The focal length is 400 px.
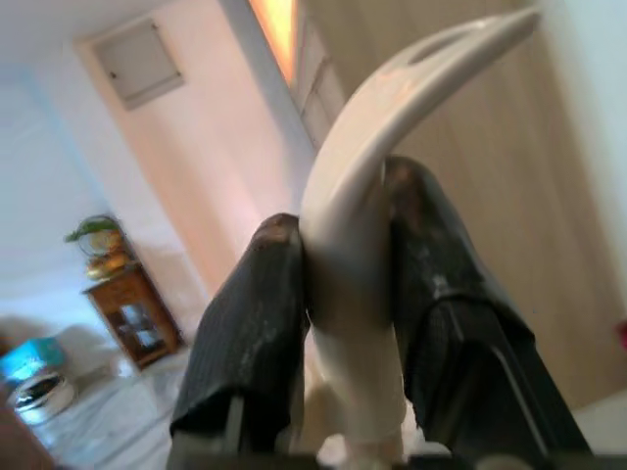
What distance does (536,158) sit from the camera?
90.7cm

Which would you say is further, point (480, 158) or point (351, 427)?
point (480, 158)

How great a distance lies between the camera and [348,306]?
0.081 metres

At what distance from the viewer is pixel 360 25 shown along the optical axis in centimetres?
85.7

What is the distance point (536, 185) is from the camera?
923mm

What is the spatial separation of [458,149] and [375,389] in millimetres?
889

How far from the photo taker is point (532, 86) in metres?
0.872

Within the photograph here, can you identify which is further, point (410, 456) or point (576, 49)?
point (576, 49)

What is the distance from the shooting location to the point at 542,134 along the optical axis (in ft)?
2.938

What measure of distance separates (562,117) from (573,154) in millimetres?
88

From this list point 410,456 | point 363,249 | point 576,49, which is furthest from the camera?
point 576,49

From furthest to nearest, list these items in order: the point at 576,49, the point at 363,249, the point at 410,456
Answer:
the point at 576,49 > the point at 410,456 > the point at 363,249

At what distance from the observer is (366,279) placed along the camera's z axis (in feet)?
0.252

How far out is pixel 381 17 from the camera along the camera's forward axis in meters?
0.855

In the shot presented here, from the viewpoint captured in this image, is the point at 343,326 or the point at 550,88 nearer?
the point at 343,326

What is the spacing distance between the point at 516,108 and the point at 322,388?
3.143 ft

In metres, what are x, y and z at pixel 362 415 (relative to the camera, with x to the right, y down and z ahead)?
(0.012, 0.045, 0.096)

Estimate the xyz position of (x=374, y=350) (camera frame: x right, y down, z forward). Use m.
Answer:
(0.013, 0.026, 0.087)

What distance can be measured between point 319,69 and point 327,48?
172 mm

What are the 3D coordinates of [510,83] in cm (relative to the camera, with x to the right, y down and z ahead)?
(43.1, -32.3, 86.8)

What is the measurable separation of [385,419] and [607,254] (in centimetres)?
112.1

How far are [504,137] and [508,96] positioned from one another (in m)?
0.088

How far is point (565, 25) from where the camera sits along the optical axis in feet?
2.659
